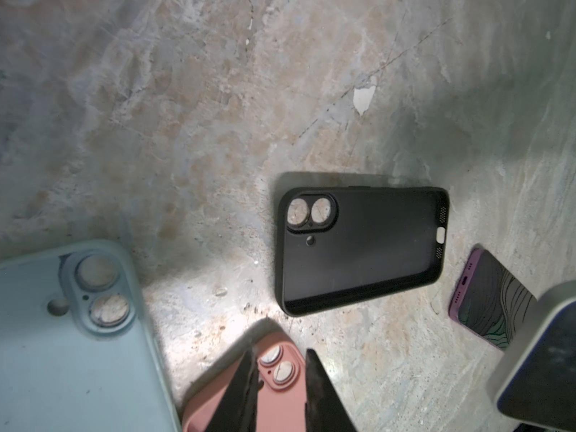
Prompt: how far away is point (435,233) from the camera in this shot
Roughly is fine. Use a full sentence.
Response: Point (435,233) lies at roughly 21 centimeters from the camera.

Prompt: Is the pink case at (274,373) nearer the camera than point (256,87) is? Answer yes or no.
Response: no

Prompt: Could you check which is nearer to the camera, point (133,27) or the black case at (360,247)? Use a full sentence.
Response: Between point (133,27) and the black case at (360,247), the one that comes first in depth is point (133,27).

Prompt: Estimate how far the pink case at (274,373) lies from the black case at (360,247) in the physical scene. Roughly is fine. Use a full sentence.
Response: The actual distance between the black case at (360,247) and the pink case at (274,373) is close to 10 centimeters.

Prompt: depth from camera for point (205,111)
Roughly is fine. Use a full sentence.
Response: Judging by eye, point (205,111) is 12 centimeters from the camera.

